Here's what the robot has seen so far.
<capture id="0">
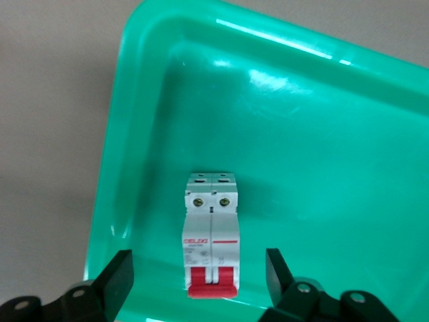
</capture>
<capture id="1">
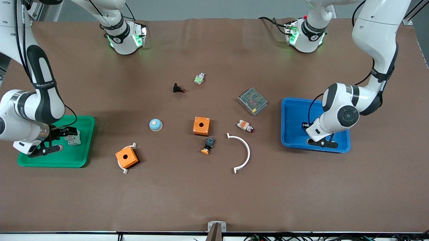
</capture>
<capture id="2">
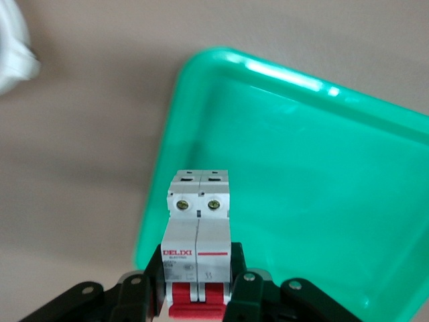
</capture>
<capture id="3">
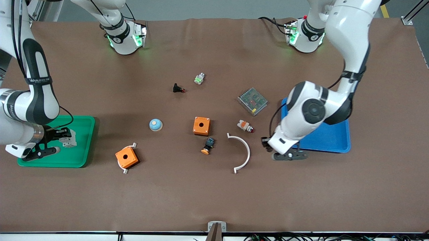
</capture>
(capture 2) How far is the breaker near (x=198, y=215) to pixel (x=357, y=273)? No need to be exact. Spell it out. eleven inches
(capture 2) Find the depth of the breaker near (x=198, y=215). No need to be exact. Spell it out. six inches
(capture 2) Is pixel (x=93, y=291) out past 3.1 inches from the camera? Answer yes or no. yes
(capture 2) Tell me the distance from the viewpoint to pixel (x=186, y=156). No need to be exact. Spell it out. eleven inches
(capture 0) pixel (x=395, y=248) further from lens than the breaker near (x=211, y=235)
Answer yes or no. yes
